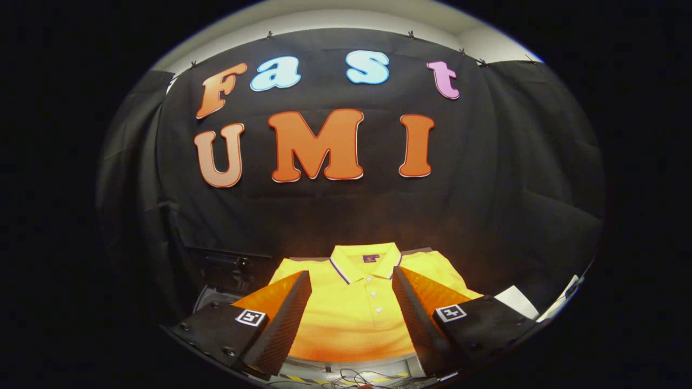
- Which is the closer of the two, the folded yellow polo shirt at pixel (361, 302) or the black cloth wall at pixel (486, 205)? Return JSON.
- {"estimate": "folded yellow polo shirt"}
